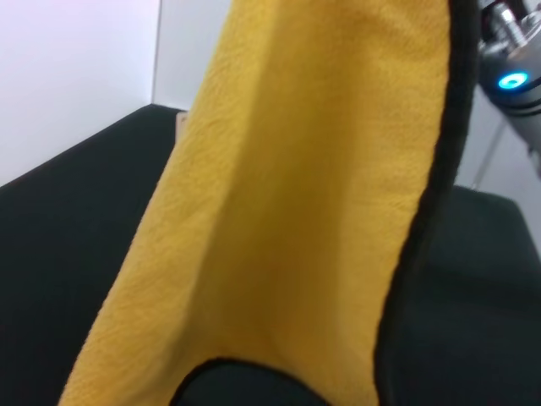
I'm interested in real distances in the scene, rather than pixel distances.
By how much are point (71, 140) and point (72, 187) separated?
0.103 metres

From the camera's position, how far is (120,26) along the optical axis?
668 mm

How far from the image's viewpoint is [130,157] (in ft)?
2.132

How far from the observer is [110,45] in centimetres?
65.7

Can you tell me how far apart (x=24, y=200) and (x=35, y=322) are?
18.3 cm

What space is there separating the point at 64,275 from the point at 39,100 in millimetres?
223

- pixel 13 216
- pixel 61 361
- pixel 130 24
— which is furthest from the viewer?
pixel 130 24

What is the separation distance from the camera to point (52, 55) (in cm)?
55.4

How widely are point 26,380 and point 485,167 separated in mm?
635

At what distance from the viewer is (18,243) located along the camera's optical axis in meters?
0.457

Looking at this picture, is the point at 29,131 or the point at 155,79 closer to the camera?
the point at 29,131

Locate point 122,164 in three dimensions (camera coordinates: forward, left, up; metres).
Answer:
(0.630, 0.173, 0.050)

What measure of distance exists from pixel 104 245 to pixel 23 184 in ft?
0.457

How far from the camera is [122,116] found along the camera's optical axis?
0.744 m

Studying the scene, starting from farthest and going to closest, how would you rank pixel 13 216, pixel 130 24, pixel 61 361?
pixel 130 24
pixel 13 216
pixel 61 361

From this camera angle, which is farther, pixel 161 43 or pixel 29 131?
pixel 161 43

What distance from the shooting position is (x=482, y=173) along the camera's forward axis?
0.739 m

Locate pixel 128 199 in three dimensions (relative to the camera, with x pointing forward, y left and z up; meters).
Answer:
(0.560, 0.148, 0.007)

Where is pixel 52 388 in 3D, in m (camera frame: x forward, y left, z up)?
(0.333, 0.135, -0.117)

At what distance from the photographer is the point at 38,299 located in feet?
1.313

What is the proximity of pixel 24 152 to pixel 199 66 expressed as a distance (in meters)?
0.307

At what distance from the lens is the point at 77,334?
37.6 centimetres

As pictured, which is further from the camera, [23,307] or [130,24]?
[130,24]
